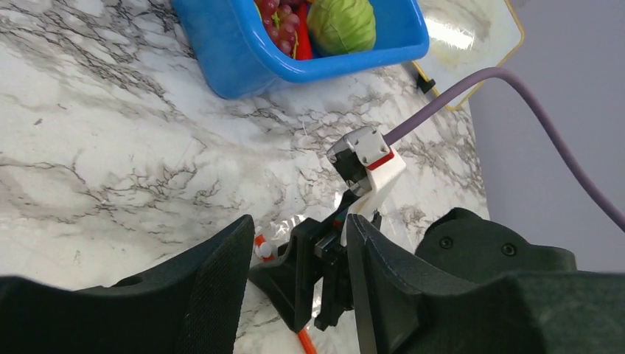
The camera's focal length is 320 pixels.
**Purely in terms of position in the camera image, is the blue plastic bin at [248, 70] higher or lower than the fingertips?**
Higher

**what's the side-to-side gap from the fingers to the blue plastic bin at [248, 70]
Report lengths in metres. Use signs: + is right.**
-0.050

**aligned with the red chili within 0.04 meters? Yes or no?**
No

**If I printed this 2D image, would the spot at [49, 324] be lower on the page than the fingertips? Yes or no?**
Yes

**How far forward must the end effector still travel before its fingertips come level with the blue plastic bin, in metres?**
0.173

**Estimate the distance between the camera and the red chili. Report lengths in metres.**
0.399

